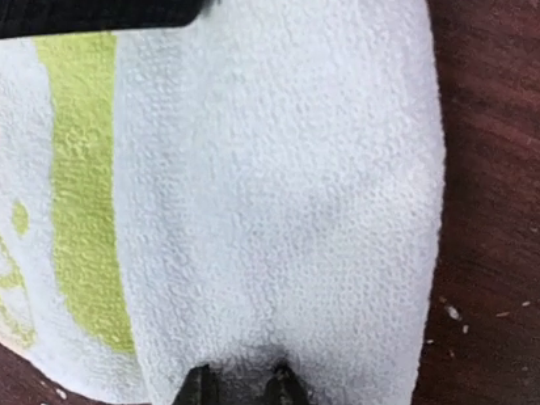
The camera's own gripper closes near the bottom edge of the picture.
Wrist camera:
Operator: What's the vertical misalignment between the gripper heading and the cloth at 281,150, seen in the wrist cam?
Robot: Approximately 5.8 cm up.
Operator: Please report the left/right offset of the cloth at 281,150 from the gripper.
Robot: It's 0.6 cm to the right.
